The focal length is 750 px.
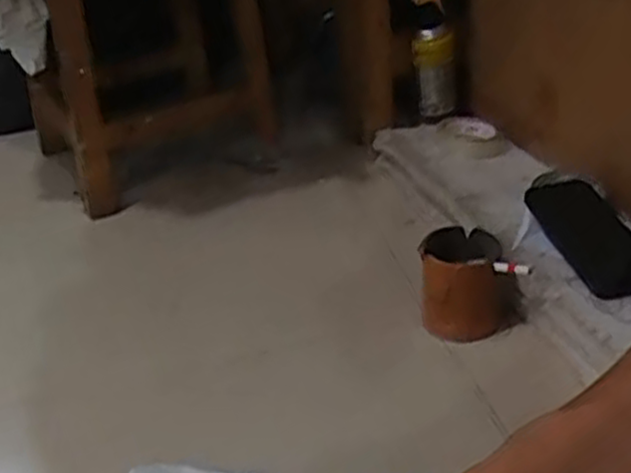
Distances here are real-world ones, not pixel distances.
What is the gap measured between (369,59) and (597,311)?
2.163 feet

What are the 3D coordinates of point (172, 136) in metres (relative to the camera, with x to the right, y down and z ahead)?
(-0.218, -0.152, 1.150)

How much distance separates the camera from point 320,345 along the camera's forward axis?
83.7cm

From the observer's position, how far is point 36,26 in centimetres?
111.4

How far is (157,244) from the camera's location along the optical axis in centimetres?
103.0

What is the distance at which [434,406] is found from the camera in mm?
738

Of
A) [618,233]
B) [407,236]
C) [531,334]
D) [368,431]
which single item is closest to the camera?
[368,431]

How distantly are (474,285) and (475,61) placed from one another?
532mm

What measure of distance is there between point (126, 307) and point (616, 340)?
54.9 centimetres

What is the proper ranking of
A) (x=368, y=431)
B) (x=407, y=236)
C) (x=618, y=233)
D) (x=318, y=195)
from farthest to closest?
1. (x=318, y=195)
2. (x=407, y=236)
3. (x=618, y=233)
4. (x=368, y=431)

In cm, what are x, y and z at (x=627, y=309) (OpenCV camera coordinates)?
(30.2, 7.1, 73.4)

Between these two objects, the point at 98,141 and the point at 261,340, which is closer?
the point at 261,340

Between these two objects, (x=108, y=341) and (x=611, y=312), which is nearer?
(x=611, y=312)

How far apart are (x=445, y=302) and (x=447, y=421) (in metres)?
0.12

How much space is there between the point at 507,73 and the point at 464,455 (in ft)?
2.16

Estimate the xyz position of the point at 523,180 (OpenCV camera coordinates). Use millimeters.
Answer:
(267, -72, 968)

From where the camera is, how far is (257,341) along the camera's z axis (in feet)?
2.77

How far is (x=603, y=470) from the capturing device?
368mm

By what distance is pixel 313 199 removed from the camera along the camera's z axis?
1.12 meters

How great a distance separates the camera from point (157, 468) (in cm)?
63.5

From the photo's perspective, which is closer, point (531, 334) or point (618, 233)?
point (531, 334)

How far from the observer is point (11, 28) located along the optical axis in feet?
3.59

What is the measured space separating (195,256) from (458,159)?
37.9cm
